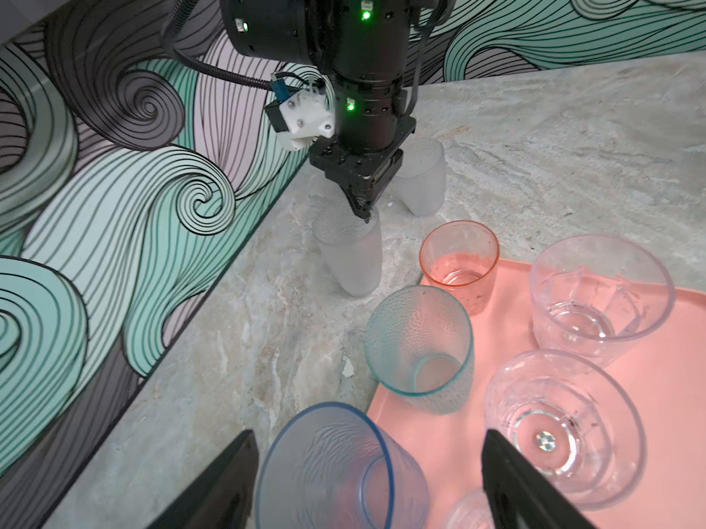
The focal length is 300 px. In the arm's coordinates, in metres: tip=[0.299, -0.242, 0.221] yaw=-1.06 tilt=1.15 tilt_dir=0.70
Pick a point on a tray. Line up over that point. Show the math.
Tray: at (687, 375)
Spot straight below the gripper: (462, 480)
Gap right in the picture: about 0.191 m
Gap up in the picture: about 0.063 m
Picture right, in the arm's axes = (cos(yaw), sin(yaw)) = (cos(-1.06), sin(-1.06)) = (0.489, -0.872)
Picture up, in the arm's axes = (-sin(yaw), cos(yaw)) = (0.872, 0.489)
Move = gap right * picture right + gap up * picture up = 0.191 * (0.489, -0.872) + 0.063 * (0.872, 0.489) = (0.148, -0.136) m
Goal = tip + move = (0.299, -0.242) + (0.148, -0.136) = (0.447, -0.378) m
Length of the move = sqrt(0.148^2 + (-0.136)^2) = 0.201 m
Lined up already (within 0.02 m)? 0.201 >= 0.02, so no
